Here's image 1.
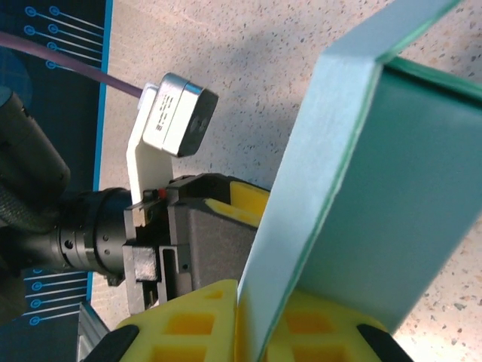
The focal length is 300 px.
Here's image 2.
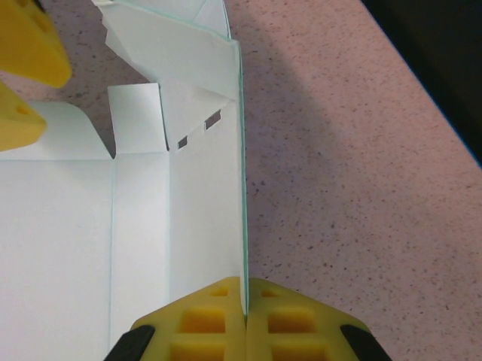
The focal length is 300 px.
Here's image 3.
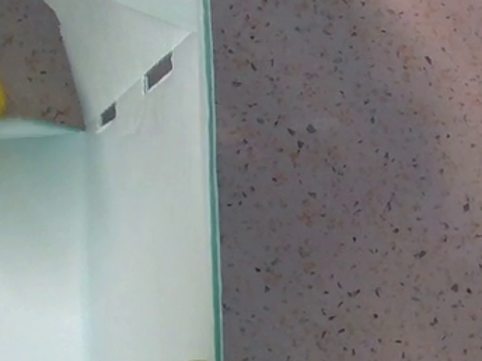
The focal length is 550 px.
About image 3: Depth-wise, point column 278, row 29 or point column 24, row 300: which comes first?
point column 24, row 300
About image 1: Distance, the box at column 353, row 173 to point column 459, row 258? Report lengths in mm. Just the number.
126
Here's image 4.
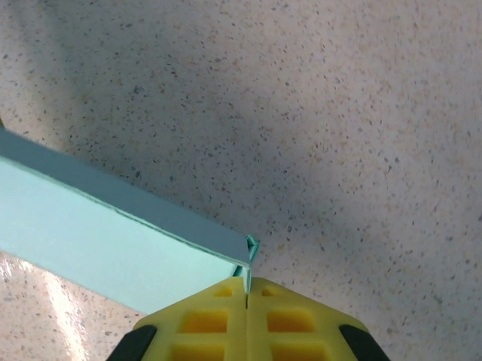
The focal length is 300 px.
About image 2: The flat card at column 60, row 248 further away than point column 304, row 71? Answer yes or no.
No.
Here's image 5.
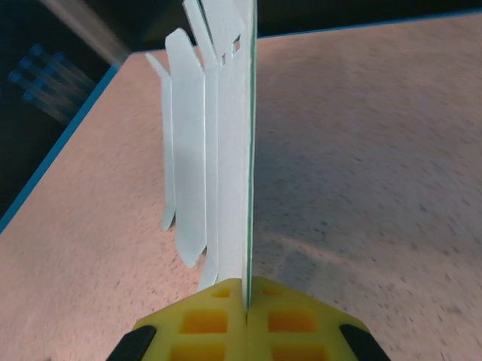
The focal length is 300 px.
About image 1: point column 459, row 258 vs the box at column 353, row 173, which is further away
point column 459, row 258
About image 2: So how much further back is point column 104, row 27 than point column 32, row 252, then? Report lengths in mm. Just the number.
75
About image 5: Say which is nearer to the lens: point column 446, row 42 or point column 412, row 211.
point column 412, row 211
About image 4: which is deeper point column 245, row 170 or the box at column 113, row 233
point column 245, row 170
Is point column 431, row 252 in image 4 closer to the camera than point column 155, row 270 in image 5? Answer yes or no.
Yes.
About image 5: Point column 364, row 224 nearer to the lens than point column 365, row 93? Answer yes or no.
Yes.
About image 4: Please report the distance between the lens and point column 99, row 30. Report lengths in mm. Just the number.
255
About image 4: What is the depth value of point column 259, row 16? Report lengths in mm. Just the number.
264
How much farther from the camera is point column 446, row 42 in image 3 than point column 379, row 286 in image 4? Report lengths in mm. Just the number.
52
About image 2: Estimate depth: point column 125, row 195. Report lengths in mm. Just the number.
203
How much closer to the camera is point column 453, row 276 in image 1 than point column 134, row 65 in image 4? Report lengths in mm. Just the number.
99
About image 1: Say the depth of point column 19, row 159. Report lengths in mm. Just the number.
154
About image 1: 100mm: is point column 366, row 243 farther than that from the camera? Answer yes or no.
No.
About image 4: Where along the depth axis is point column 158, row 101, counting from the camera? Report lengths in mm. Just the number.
242
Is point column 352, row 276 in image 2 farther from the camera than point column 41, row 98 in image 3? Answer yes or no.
Yes.
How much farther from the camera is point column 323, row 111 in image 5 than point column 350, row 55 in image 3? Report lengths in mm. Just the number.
69
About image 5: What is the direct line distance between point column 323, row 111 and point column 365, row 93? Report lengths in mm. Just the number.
46
